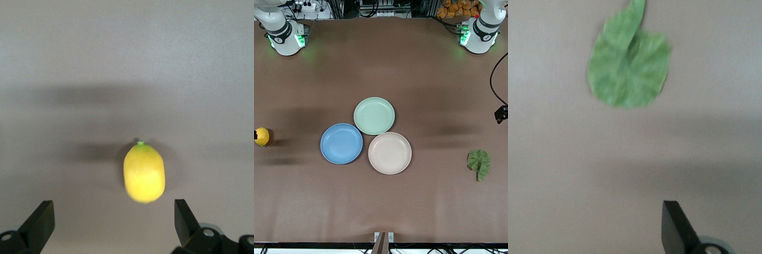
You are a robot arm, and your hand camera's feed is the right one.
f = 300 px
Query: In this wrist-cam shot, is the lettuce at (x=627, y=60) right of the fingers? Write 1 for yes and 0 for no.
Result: 1
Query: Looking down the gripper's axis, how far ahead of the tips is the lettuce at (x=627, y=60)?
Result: Approximately 0.239 meters.
